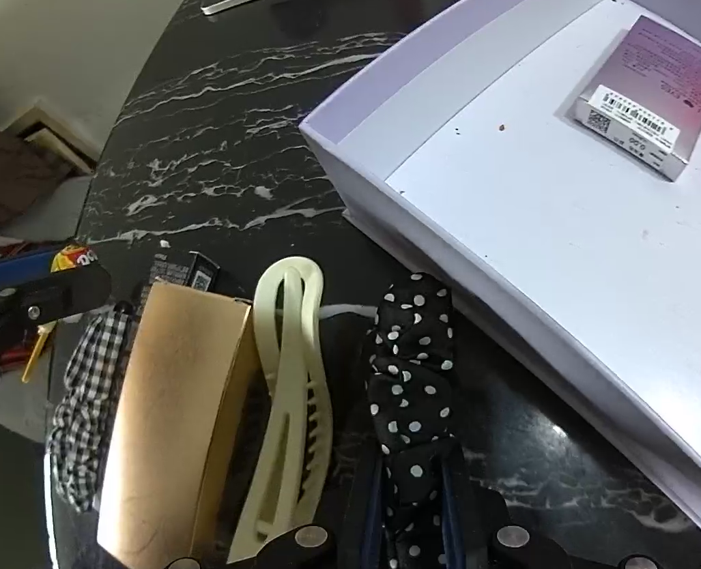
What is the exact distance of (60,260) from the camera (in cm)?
15.2

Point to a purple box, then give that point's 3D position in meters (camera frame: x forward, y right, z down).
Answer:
(653, 89), at (0.127, 0.118, -0.087)

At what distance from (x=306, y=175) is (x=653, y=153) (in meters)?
0.14

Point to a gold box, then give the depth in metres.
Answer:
(168, 416), 0.117 metres

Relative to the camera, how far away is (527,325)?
92mm

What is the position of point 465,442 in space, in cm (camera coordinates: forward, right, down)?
(12.6, 3.7, 5.1)

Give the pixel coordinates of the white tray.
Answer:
(489, 314)

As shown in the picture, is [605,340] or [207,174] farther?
[207,174]

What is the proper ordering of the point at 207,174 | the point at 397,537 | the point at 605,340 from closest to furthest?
the point at 397,537
the point at 605,340
the point at 207,174

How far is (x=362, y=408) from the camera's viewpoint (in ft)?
0.46

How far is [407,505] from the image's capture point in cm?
9.6

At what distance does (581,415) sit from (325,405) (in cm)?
8.4

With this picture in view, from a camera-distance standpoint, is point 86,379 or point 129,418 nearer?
point 129,418

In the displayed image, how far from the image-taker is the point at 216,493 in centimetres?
11.3

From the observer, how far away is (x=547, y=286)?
0.13 metres

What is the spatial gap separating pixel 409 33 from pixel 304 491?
0.706 ft

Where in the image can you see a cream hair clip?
(291, 396)

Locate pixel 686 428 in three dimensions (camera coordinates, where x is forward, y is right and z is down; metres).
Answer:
(0.102, 0.113, 0.045)

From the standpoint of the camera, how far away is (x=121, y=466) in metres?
0.12

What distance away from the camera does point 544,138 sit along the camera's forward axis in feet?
0.49

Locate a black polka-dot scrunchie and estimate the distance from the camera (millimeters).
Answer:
(413, 370), 108 millimeters

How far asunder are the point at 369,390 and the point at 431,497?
33 millimetres
